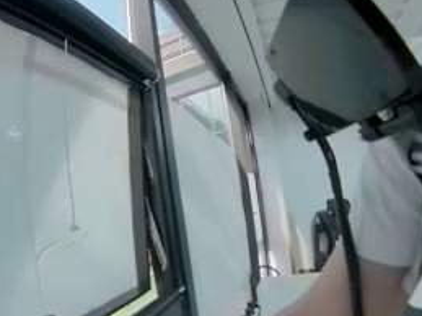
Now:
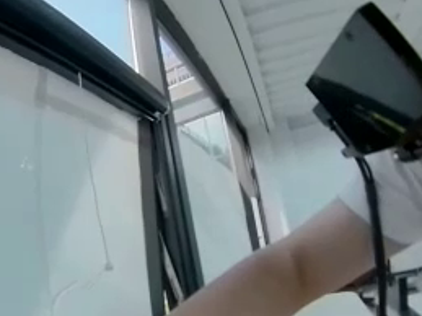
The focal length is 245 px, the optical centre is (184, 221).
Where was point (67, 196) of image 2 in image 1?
[53, 159]
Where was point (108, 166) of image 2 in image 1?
[95, 133]
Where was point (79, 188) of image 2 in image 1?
[65, 152]
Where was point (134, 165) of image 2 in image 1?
[123, 132]
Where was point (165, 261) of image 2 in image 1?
[150, 227]
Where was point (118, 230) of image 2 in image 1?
[103, 194]
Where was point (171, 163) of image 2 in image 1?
[159, 131]
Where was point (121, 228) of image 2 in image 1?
[107, 193]
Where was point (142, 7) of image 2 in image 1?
out of view
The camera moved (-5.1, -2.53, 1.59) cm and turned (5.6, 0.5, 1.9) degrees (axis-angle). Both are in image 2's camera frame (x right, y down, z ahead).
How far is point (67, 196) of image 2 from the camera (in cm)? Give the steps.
In image 1: (53, 159)
Lens distortion: too large to triangulate
Depth ≈ 51.0 cm
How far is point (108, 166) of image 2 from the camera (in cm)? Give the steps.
In image 1: (95, 133)
Lens distortion: too large to triangulate
Depth ≈ 62.8 cm
